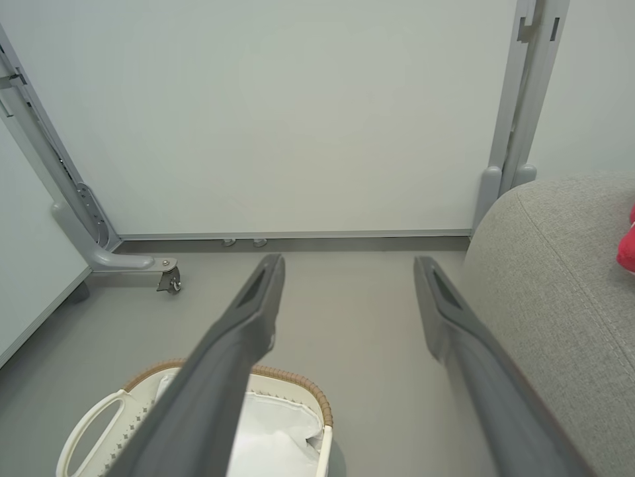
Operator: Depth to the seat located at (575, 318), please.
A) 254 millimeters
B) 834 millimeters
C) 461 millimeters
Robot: A
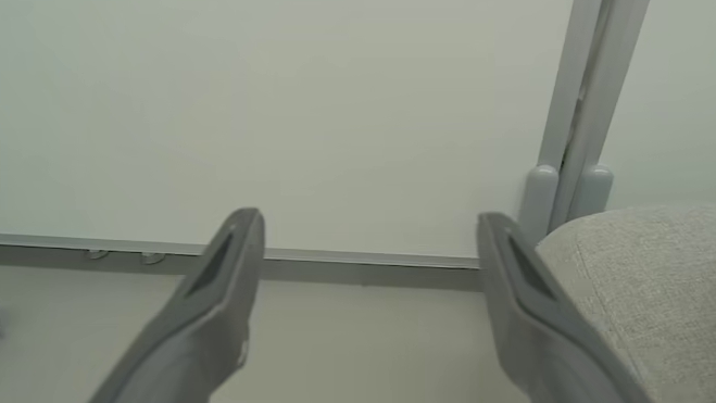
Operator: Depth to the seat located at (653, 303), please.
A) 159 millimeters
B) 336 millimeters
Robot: B
